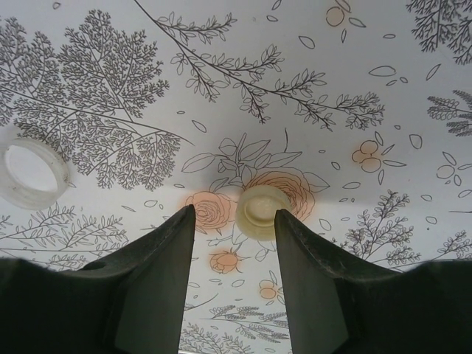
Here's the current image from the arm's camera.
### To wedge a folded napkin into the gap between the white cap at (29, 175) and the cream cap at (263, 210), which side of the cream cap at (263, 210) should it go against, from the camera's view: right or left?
left

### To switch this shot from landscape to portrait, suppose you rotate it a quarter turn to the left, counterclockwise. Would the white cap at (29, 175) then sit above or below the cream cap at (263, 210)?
below

